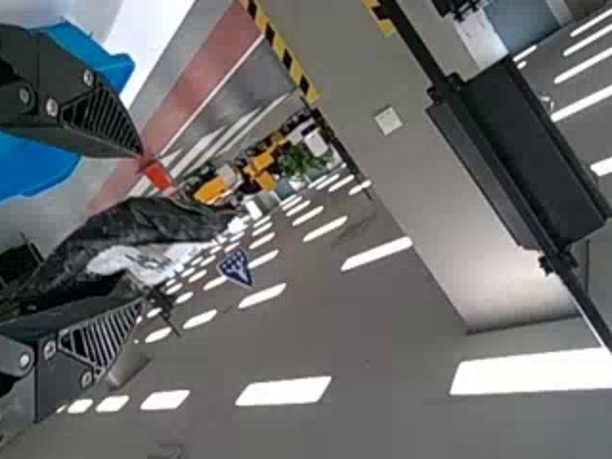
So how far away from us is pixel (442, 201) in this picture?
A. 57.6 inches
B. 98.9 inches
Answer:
B
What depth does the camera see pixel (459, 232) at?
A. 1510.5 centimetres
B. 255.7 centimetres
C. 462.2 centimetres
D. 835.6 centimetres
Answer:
B
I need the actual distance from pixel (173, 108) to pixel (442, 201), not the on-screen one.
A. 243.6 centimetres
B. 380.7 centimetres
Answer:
A
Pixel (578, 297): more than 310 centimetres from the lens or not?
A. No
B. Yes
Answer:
A
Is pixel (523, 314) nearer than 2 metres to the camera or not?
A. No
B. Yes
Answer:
A
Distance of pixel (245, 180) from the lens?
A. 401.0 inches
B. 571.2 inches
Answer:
A
